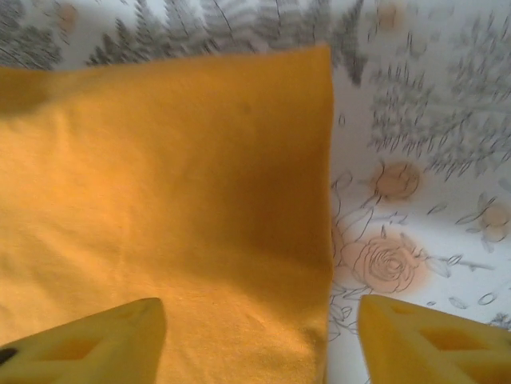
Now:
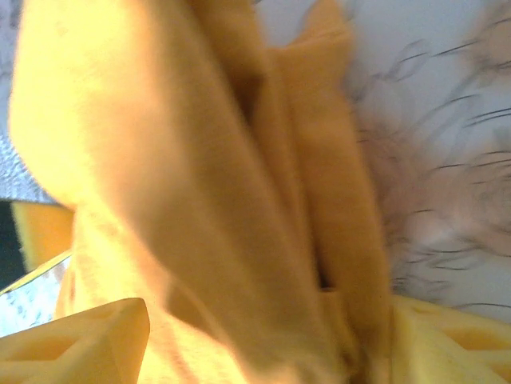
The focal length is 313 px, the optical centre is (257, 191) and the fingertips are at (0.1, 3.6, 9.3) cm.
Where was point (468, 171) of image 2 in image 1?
[366, 246]
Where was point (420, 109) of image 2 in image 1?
[347, 208]
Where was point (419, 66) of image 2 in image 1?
[347, 185]
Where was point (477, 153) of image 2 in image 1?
[372, 237]
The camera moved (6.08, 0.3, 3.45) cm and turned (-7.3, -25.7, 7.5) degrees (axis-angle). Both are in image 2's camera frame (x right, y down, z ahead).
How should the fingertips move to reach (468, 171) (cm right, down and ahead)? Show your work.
Match in image 1: (366, 246)
Lens distortion: small
With the camera's turn undone = (366, 246) rotated by (7.3, 25.7, -7.5) degrees = (572, 186)
Parallax in x = 572 − 468 = 104 px
Pixels from centre = 572 − 257 = 315 px
Depth = (focal length × move right − pixels from centre × move ahead) ÷ parallax = (313 × 6.08 − 315 × 3.45) ÷ 104 = (1903.04 − 1086.75) ÷ 104 = 816.29 ÷ 104 = 7.8 cm
Right of the camera = (x − centre x) × depth ÷ focal length = (468 − 257) × 7.8 ÷ 313 = 5.3 cm
Down from the camera = (y − centre y) × depth ÷ focal length = (171 − 191) × 7.8 ÷ 313 = -0.5 cm
From the fingertips = (right, down, depth) − fingertips = (5.3, -0.5, 7.8) − (0.1, 3.6, 9.3) = (5.2, -4.1, -1.5) cm
Between the fingers? no
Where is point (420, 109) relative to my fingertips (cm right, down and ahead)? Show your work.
Match in image 1: (347, 208)
Lens distortion: small
With the camera's turn undone = (347, 208) rotated by (7.3, 25.7, -7.5) degrees = (536, 140)
Parallax in x = 536 − 420 = 116 px
Pixels from centre = 536 − 257 = 279 px
Depth = (focal length × move right − pixels from centre × move ahead) ÷ parallax = (313 × 6.08 − 279 × 3.45) ÷ 116 = (1903.04 − 962.55) ÷ 116 = 940.49 ÷ 116 = 8.1 cm
Right of the camera = (x − centre x) × depth ÷ focal length = (420 − 257) × 8.1 ÷ 313 = 4.2 cm
Down from the camera = (y − centre y) × depth ÷ focal length = (109 − 191) × 8.1 ÷ 313 = -2.1 cm
From the fingertips = (right, down, depth) − fingertips = (4.2, -2.1, 8.1) − (0.1, 3.6, 9.3) = (4.1, -5.7, -1.2) cm
Between the fingers? no
